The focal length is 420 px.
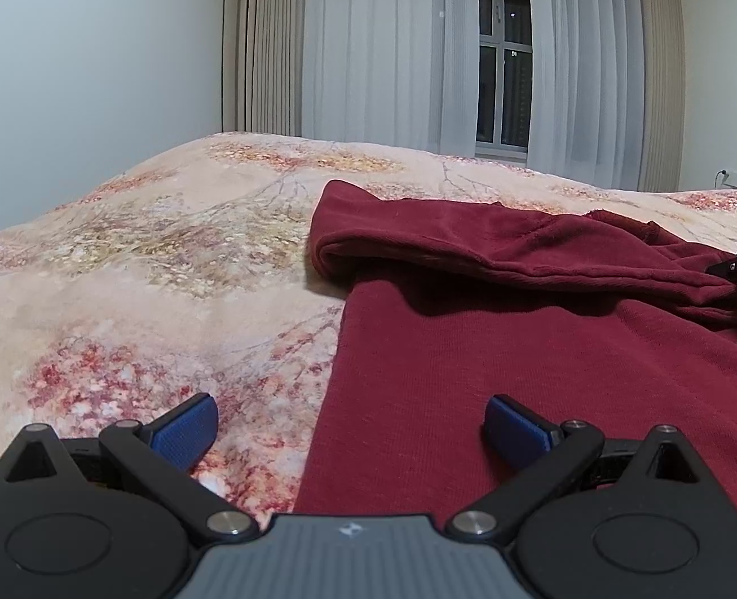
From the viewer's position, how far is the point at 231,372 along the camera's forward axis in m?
0.15

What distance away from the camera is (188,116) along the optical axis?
205.4cm

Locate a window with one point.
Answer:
(503,60)

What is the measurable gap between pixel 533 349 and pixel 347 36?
2.70 meters

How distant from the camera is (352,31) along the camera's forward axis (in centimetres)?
227.3

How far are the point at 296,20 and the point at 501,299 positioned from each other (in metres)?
2.74

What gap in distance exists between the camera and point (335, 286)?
22.8cm

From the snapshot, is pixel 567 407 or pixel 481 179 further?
pixel 481 179

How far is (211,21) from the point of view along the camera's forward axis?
2.04 meters

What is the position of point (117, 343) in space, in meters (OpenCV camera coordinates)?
(-0.103, 0.018, 0.150)

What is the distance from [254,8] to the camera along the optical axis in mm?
2194

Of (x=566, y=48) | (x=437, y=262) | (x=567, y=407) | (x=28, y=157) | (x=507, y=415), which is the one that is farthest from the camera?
(x=566, y=48)

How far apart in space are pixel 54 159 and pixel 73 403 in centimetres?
159.2

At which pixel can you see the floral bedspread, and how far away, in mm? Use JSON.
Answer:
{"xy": [122, 276], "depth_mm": 215}

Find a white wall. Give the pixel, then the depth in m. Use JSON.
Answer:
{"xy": [54, 49], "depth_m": 1.003}

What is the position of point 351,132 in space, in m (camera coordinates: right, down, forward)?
(-0.102, -1.062, 2.534)

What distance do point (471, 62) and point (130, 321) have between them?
2.75 m

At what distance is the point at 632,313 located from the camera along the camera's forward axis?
20.7cm

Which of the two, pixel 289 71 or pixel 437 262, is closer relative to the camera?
pixel 437 262

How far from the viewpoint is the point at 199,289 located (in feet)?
0.68
